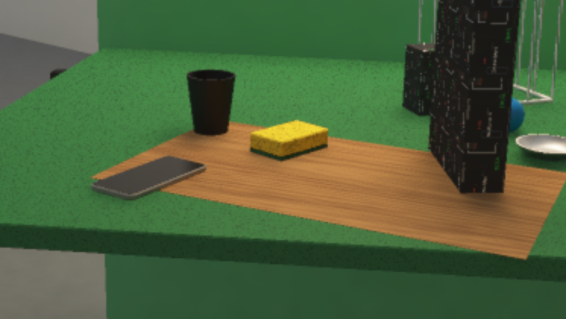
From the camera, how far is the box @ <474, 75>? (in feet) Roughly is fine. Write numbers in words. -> Four feet.
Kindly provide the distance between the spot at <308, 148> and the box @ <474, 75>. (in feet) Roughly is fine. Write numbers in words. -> One foot.
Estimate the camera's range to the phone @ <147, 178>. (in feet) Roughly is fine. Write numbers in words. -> Four feet.
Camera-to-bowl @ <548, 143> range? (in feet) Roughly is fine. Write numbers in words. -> Four feet.
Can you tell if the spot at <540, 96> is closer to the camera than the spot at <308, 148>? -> No.
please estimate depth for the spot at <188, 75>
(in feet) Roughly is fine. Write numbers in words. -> Five feet.
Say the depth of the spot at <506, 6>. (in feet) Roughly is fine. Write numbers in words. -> Four feet.
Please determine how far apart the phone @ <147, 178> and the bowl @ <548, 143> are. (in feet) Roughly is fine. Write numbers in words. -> Two feet.
